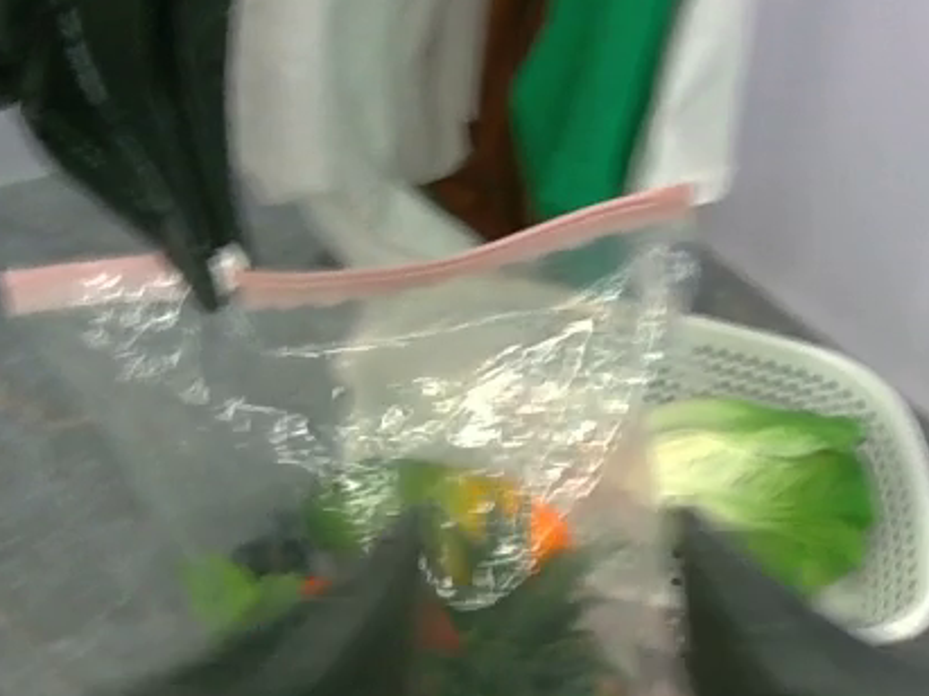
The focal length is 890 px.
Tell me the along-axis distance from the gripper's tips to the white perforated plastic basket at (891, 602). 17.2 centimeters.
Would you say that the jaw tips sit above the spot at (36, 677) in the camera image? Yes.
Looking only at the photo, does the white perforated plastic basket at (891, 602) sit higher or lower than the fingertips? Lower.
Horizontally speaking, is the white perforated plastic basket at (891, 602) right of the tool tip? Yes.
